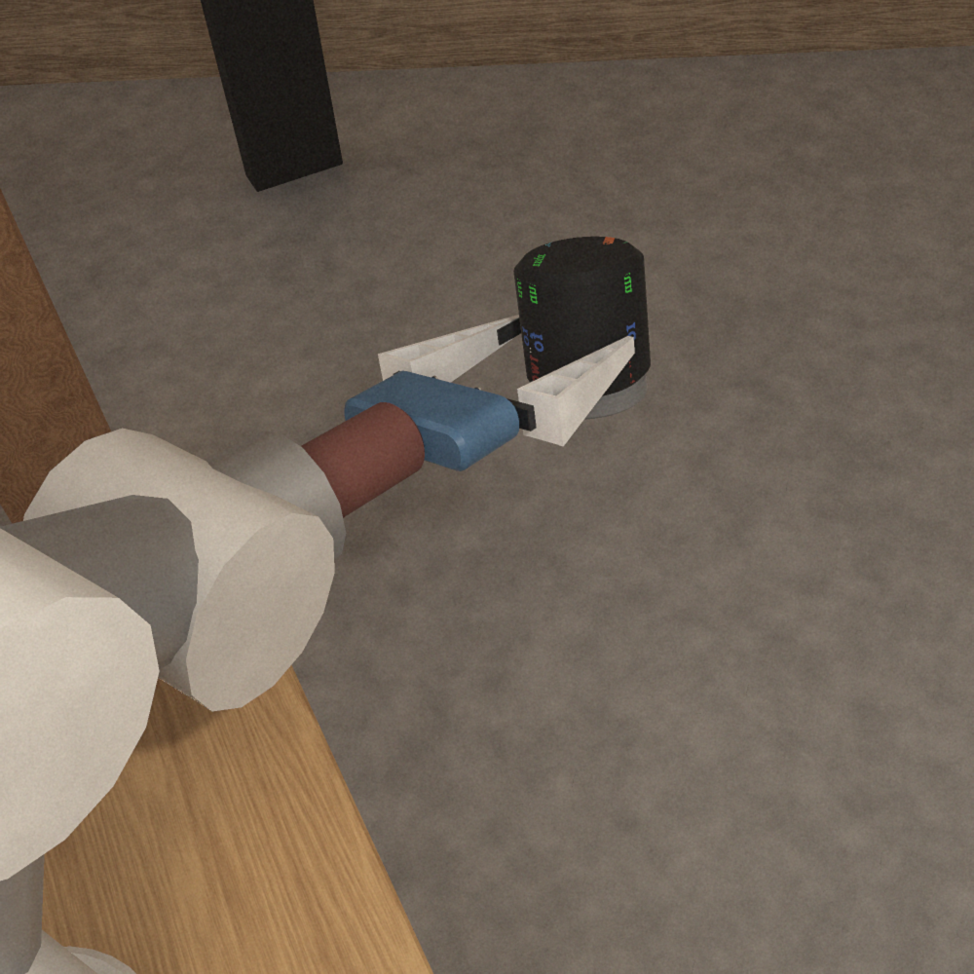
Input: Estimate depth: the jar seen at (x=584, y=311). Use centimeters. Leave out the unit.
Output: 65.7
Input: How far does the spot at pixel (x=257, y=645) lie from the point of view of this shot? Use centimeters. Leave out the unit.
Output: 49.9
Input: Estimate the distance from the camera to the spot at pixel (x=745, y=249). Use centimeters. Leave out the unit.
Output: 225.5
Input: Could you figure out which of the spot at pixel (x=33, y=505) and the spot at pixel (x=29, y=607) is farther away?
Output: spot at pixel (x=33, y=505)
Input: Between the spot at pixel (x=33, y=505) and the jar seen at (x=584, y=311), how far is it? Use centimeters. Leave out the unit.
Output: 32.9
